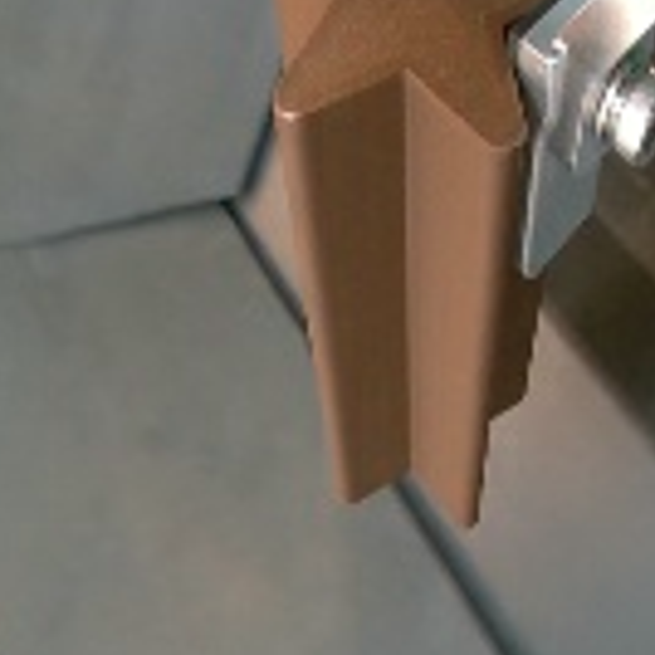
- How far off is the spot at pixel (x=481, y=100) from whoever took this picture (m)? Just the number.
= 0.105
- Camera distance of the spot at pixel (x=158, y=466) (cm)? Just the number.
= 42.8
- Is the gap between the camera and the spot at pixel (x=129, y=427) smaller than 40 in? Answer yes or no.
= yes
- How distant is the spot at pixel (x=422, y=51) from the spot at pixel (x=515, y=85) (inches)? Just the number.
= 0.6
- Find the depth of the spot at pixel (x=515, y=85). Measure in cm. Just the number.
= 10.8
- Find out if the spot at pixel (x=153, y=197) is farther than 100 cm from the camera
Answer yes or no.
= no
